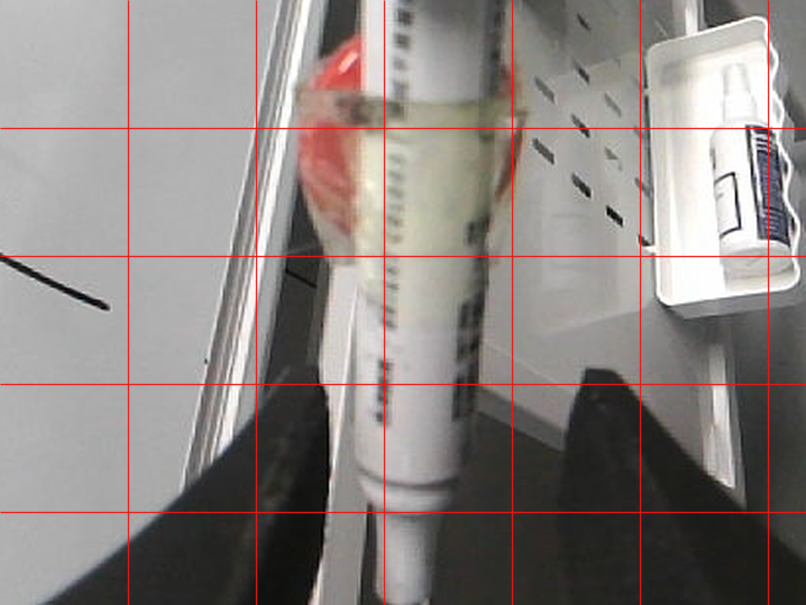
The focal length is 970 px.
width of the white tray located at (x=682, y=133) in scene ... 0.088 m
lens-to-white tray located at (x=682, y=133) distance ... 0.648 m
